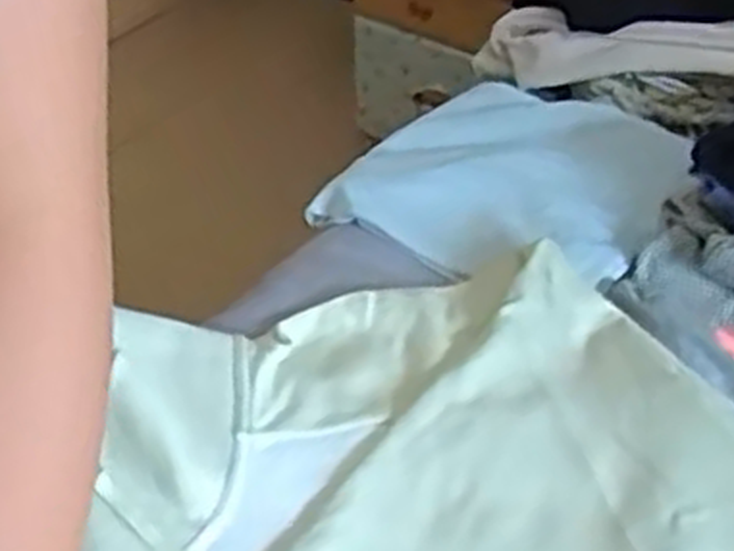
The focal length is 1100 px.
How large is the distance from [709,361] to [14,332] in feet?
1.310

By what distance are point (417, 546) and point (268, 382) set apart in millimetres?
116

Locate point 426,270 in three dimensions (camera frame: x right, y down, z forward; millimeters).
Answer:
(33, -5, 662)

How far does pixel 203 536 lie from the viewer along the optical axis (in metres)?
0.518

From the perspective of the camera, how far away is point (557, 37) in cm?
77.5

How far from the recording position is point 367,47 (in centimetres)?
138.5

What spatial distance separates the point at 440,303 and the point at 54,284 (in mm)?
377

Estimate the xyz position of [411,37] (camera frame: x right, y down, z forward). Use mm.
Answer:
(51, -287, 1307)

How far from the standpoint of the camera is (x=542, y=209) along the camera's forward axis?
0.677 metres

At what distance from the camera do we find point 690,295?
60.9cm

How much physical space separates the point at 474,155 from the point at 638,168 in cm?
10.2

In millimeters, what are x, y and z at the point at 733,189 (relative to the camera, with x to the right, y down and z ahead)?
(194, -49, 616)

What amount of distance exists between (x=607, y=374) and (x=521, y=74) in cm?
29.7

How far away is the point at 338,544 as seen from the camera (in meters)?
0.513

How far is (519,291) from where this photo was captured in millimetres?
606

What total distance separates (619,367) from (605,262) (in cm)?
8.6

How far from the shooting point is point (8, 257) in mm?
257

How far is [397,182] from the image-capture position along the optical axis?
2.336ft
